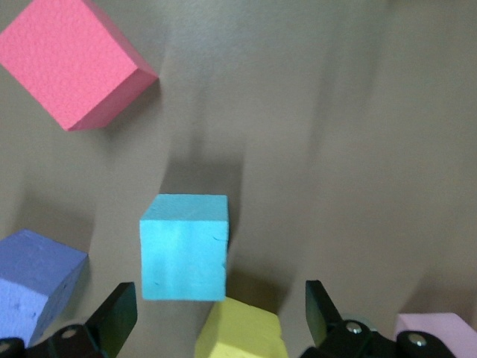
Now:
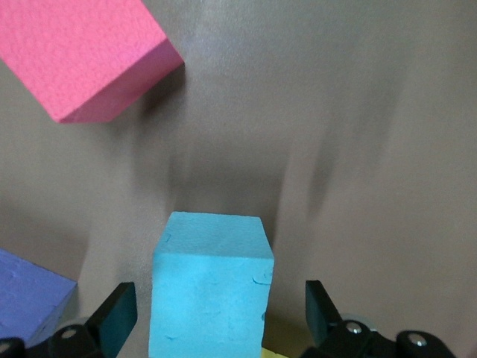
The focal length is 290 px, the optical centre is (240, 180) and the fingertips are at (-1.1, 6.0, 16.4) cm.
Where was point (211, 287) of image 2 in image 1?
[183, 244]
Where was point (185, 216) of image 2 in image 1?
[167, 197]
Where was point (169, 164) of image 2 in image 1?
[153, 156]
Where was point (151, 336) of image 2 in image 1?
[143, 282]
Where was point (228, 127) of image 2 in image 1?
[196, 125]
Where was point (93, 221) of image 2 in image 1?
[97, 205]
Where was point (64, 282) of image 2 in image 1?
[78, 253]
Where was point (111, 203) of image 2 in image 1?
[110, 189]
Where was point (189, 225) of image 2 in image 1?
[169, 202]
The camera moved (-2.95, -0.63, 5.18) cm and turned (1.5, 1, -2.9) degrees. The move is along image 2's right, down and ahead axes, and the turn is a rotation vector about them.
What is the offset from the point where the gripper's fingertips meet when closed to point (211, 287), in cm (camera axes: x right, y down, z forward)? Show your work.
Match in image 1: (183, 244)
Lens distortion: small
Corrected for the turn = (183, 244) rotated by (-1.5, -1, 2.9) degrees = (174, 249)
Parallax in y = 249 - 287 = -38 px
Pixels from centre = 249 - 180 = 69 px
Depth = (focal length * move down - pixels from centre * move ahead) / parallax = (290 * (-0.63) - 69 * 5.18) / (-38) = (-182.7 - 357.42) / (-38) = -540.12 / (-38) = 14.2 cm
Right of the camera = (x - centre x) * depth / focal length = (211 - 240) * 14.2 / 290 = -1.4 cm
Down from the camera = (y - centre y) * depth / focal length = (287 - 180) * 14.2 / 290 = 5.2 cm
Offset = (right, down, depth) - fingertips = (-1.4, 5.2, 14.2) - (-1.1, 6.0, 16.4) = (-0.3, -0.8, -2.2) cm
If I closed now, would that point be between the fingertips? yes
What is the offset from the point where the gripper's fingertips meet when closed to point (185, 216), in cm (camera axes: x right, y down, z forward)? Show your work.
Match in image 1: (167, 197)
Lens distortion: small
Corrected for the turn = (167, 197) rotated by (-1.5, -1, 2.9) degrees = (160, 201)
Parallax in x = 160 - 185 = -25 px
Pixels from centre = 160 - 240 = -80 px
Depth = (focal length * move right - pixels from centre * move ahead) / parallax = (290 * (-2.95) - (-80) * 5.18) / (-25) = (-855.5 - (-414.4)) / (-25) = -441.1 / (-25) = 17.6 cm
Right of the camera = (x - centre x) * depth / focal length = (185 - 240) * 17.6 / 290 = -3.3 cm
Down from the camera = (y - centre y) * depth / focal length = (216 - 180) * 17.6 / 290 = 2.2 cm
Offset = (right, down, depth) - fingertips = (-3.3, 2.2, 17.6) - (-1.1, 6.0, 16.4) = (-2.2, -3.8, 1.2) cm
If I closed now, would that point be between the fingertips? no
